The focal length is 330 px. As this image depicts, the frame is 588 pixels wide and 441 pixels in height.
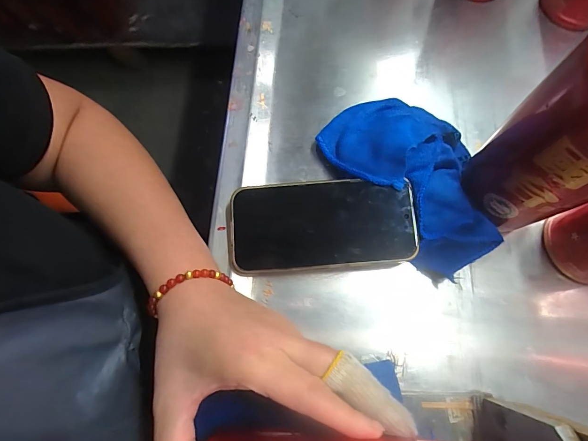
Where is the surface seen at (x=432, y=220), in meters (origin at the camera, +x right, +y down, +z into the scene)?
(0.121, 0.000, 0.274)

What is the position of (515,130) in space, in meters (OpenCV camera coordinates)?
(0.161, -0.065, 0.226)

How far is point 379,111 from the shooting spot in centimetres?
31.7

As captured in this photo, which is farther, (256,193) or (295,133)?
(295,133)

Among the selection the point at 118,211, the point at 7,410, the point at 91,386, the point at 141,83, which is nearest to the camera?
the point at 7,410

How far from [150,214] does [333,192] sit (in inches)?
5.94

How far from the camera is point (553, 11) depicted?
34.6cm

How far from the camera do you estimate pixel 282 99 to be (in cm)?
34.6

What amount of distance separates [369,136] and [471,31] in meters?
0.205

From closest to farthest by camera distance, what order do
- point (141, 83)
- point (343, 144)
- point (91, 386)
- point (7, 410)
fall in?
1. point (7, 410)
2. point (91, 386)
3. point (343, 144)
4. point (141, 83)

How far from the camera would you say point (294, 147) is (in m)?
0.333

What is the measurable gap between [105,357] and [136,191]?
12.8 centimetres

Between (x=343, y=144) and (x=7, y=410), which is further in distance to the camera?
(x=343, y=144)

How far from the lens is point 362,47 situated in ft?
1.185

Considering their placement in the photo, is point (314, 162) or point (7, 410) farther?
point (314, 162)

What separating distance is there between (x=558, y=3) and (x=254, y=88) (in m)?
0.344

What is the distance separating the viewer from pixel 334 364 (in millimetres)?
192

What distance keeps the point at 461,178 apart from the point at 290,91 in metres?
0.193

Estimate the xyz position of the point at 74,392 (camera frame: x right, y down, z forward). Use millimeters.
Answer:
(-125, 99, 199)

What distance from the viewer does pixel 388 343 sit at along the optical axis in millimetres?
272

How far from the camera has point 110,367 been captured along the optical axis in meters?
0.220

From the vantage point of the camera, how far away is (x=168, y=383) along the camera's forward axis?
0.196m

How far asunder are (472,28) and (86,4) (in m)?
1.073
